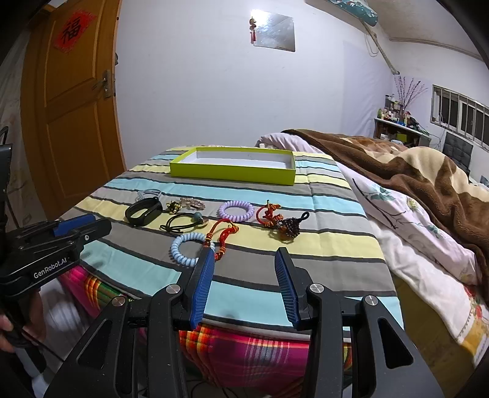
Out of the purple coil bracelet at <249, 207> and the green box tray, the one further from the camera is the green box tray.
